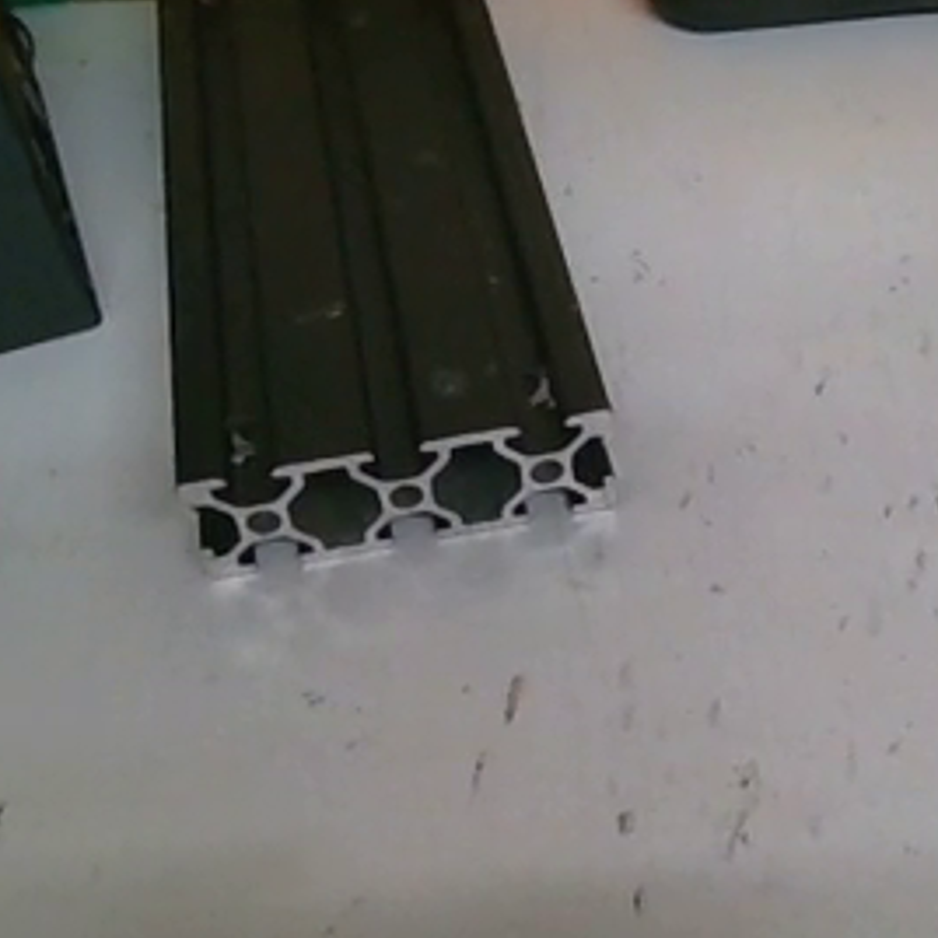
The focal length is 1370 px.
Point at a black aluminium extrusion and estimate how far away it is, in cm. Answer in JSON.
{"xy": [386, 369], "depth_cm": 19.6}
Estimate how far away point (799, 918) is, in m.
0.163
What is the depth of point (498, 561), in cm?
19.7
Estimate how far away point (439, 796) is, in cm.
17.5
